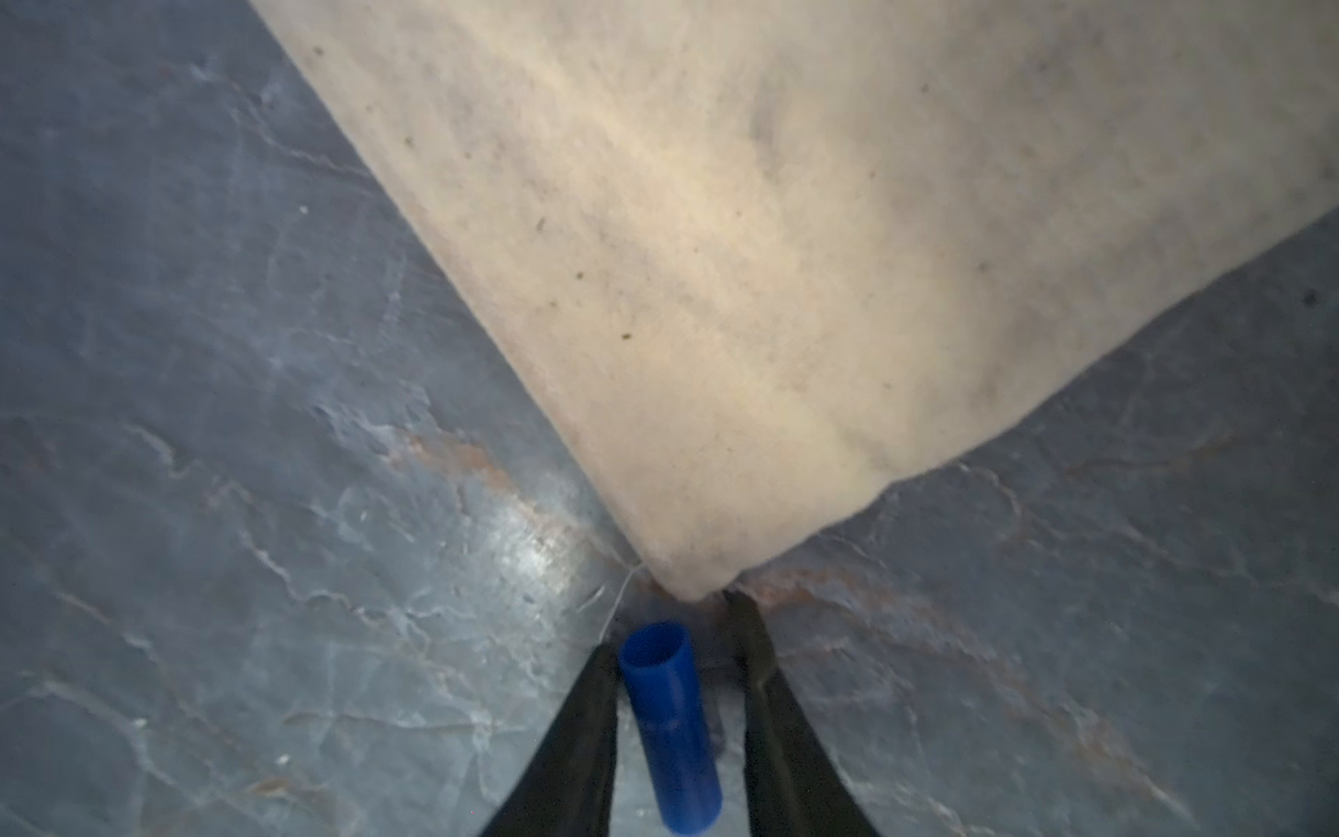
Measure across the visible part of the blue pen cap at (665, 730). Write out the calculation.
Physical size ≈ 1.3 cm
Edge pixels: (641, 736), (706, 722)
Size in the image = sqrt((706 - 641)^2 + (736 - 722)^2) = 66 px
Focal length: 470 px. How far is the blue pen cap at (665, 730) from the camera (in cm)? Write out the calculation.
Depth = focal length * physical size / size in the image = 470 * 1.3 / 66 = 9.3 cm
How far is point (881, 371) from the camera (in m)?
0.077
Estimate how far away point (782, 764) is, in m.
0.064
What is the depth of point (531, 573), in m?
0.096
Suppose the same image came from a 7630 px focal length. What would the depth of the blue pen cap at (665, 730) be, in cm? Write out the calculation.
Depth = focal length * physical size / size in the image = 7630 * 1.3 / 66 = 150.3 cm
